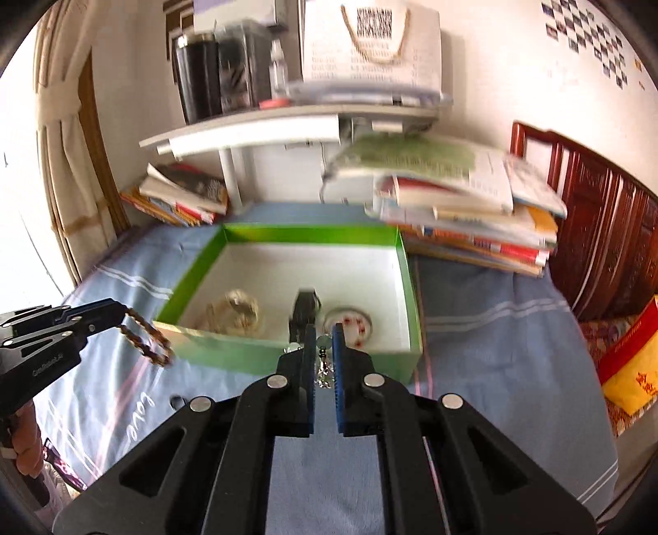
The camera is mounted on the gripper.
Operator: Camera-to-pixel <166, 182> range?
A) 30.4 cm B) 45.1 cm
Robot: B) 45.1 cm
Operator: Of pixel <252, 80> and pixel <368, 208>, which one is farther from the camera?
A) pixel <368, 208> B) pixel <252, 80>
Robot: A) pixel <368, 208>
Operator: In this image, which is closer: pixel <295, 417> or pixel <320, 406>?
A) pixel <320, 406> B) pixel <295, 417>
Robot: B) pixel <295, 417>
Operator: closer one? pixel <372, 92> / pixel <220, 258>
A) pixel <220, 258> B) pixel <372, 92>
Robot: B) pixel <372, 92>
